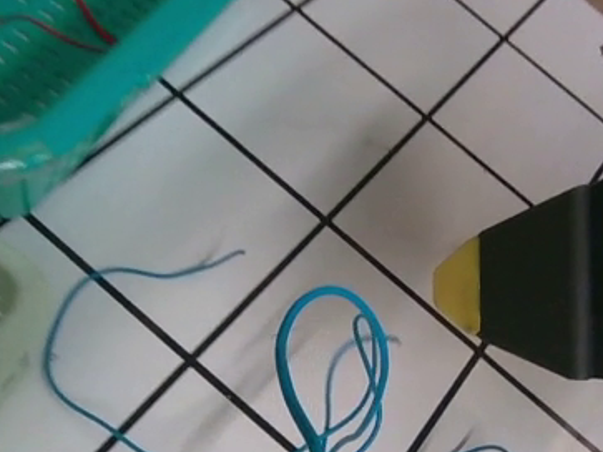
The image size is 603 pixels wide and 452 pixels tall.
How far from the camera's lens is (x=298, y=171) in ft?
1.12

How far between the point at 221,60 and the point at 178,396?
0.603 ft

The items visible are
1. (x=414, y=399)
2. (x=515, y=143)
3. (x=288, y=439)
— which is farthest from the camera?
(x=515, y=143)

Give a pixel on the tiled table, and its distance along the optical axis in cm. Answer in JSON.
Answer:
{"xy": [339, 88], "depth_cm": 37.6}

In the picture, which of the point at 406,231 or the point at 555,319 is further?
the point at 406,231

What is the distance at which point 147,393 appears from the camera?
0.27 meters

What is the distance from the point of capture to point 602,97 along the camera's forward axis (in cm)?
43.8

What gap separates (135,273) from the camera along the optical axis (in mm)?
290

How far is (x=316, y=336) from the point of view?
0.980 ft

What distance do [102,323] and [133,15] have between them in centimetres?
16.7

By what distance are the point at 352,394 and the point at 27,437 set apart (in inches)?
5.32

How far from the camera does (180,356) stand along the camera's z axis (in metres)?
0.28

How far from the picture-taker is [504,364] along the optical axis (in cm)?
31.8

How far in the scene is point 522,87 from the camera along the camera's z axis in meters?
0.42

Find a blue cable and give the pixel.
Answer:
(331, 363)

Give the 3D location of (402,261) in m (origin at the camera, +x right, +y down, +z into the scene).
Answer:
(0.051, 0.018, 0.332)

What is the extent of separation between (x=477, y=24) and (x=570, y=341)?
0.29 m

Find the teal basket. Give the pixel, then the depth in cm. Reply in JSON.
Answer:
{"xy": [7, 72], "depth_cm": 31.9}

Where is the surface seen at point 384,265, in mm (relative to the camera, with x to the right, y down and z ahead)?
(42, 20, 327)

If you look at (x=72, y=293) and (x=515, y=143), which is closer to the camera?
(x=72, y=293)
